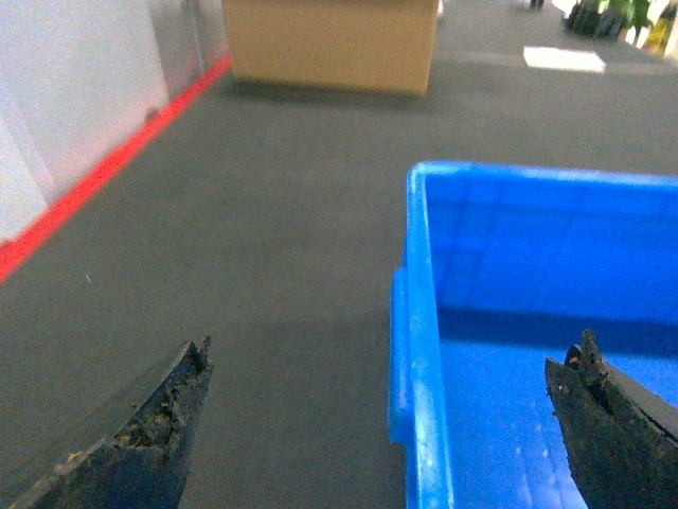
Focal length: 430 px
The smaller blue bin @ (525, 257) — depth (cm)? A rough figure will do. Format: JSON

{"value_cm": 39}

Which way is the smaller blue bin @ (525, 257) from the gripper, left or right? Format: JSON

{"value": "right"}

